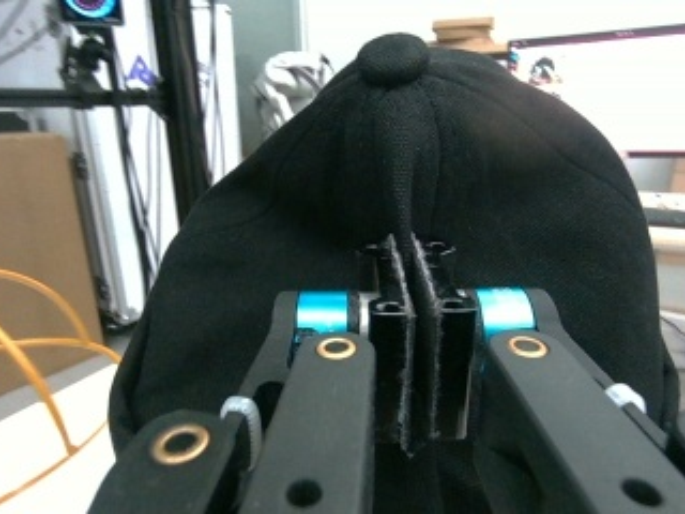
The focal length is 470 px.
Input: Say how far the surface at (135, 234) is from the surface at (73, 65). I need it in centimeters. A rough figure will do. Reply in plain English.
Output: I get 41 cm.
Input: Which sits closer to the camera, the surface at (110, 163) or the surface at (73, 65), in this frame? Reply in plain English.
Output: That's the surface at (73, 65).
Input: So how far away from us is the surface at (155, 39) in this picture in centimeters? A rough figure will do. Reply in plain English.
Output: The camera is 117 cm from the surface at (155, 39).
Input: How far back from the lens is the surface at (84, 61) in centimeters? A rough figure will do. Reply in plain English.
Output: The surface at (84, 61) sits about 104 cm away.
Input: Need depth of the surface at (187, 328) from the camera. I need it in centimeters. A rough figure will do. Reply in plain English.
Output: That's 16 cm.
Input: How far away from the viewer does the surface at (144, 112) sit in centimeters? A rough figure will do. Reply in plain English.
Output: 126 cm, roughly.
